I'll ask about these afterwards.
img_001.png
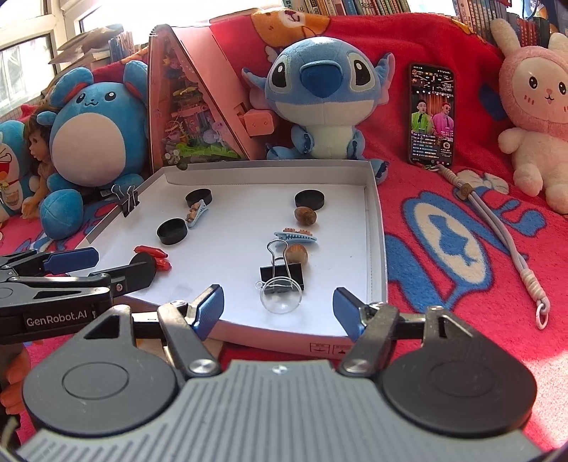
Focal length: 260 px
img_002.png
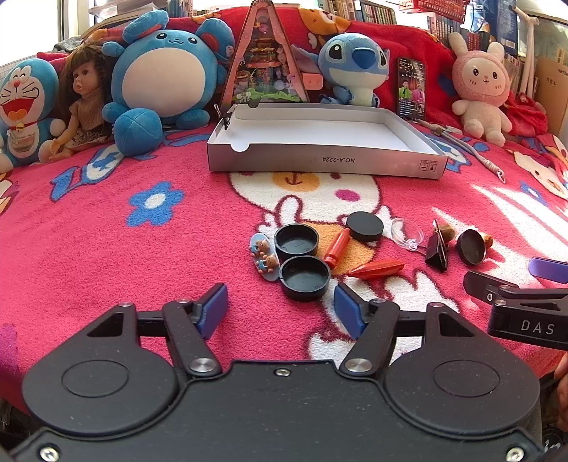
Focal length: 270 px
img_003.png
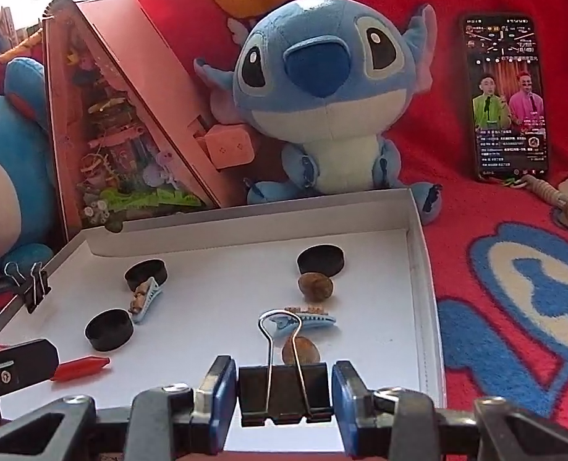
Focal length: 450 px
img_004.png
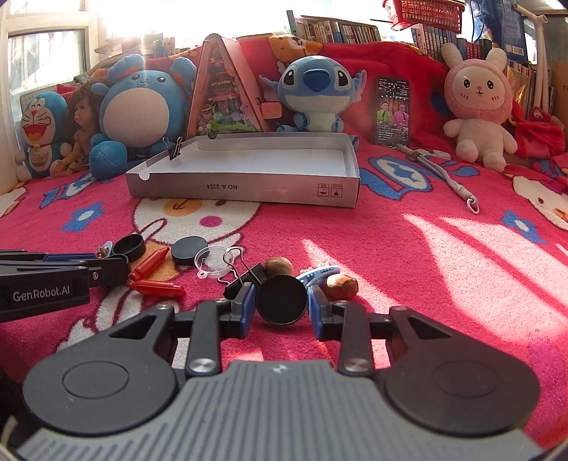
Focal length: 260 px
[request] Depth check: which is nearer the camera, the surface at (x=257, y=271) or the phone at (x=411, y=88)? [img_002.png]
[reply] The surface at (x=257, y=271) is in front.
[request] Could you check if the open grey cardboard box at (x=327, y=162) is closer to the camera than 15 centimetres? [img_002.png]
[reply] No.
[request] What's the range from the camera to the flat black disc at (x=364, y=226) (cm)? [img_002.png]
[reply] Depth: 21.6 centimetres.
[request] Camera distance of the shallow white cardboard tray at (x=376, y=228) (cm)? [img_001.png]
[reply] Roughly 21.9 centimetres from the viewpoint.
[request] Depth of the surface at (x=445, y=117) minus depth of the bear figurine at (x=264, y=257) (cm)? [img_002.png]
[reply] By about 35.1 centimetres.
